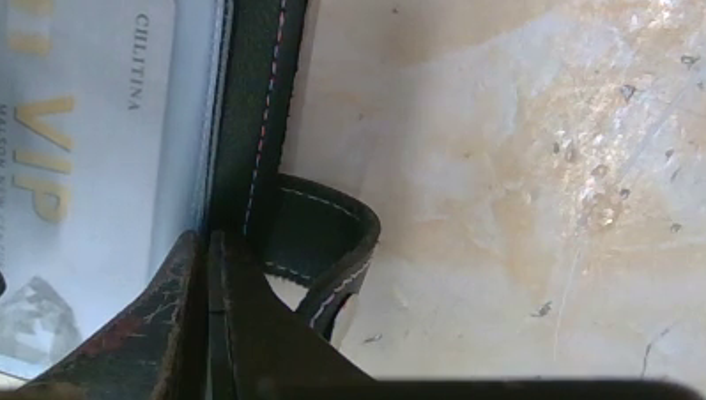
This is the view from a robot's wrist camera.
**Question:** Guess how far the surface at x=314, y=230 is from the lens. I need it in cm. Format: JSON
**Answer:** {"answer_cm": 14.8}

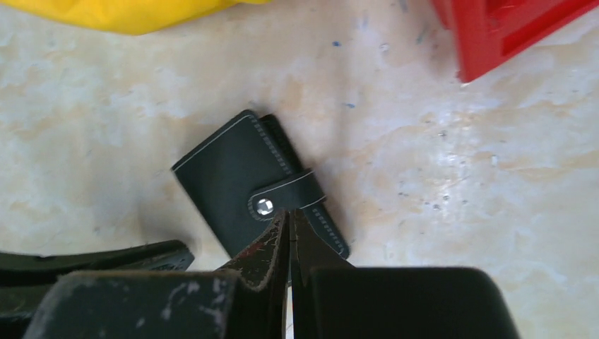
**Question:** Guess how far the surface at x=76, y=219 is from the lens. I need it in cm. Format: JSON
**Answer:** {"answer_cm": 25.0}

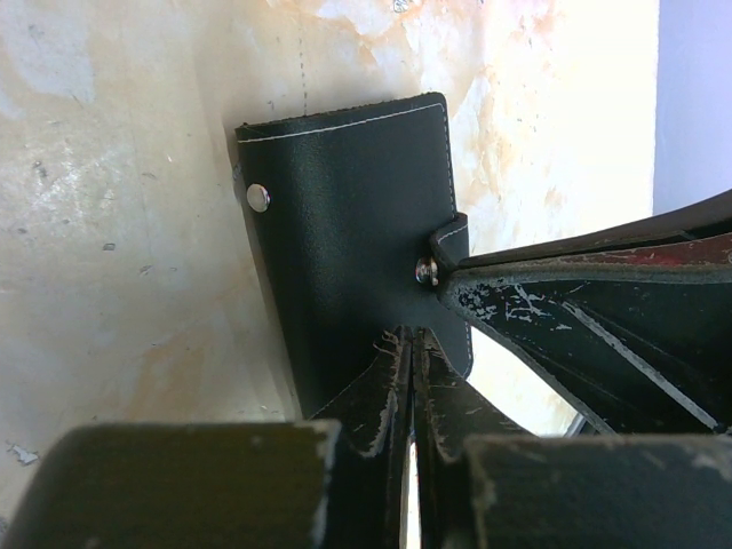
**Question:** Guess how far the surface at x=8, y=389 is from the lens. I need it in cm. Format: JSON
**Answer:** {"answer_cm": 9.2}

